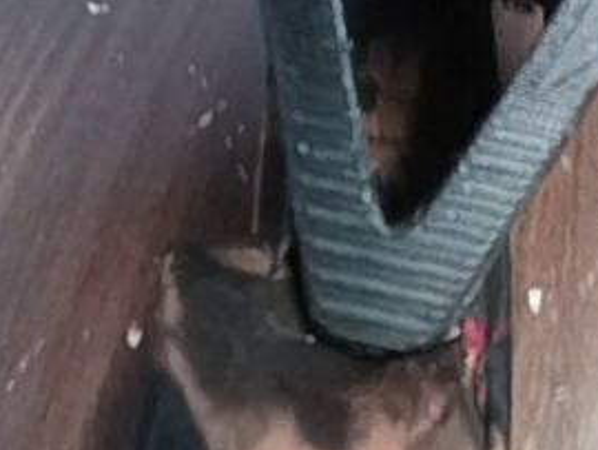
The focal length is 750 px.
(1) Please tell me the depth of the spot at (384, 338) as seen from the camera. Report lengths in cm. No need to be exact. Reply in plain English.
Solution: It's roughly 9 centimetres from the lens.
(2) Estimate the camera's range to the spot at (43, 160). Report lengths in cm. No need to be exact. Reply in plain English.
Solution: Roughly 16 centimetres from the viewpoint.
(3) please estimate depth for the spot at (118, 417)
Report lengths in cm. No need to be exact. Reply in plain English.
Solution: Its depth is about 12 centimetres.
